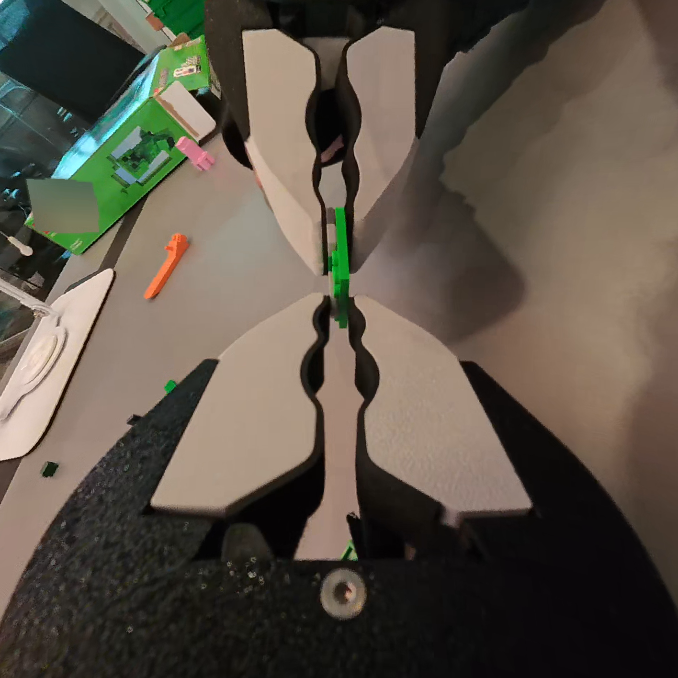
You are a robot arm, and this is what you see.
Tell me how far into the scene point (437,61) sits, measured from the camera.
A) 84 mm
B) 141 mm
B) 141 mm
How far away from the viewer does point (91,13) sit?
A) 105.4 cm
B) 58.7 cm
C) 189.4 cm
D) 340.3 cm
D) 340.3 cm
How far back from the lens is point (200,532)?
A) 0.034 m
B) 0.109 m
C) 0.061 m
C) 0.061 m
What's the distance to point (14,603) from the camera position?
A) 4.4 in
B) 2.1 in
B) 2.1 in
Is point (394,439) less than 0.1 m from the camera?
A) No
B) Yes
B) Yes
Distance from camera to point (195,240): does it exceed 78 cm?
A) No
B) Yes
A) No
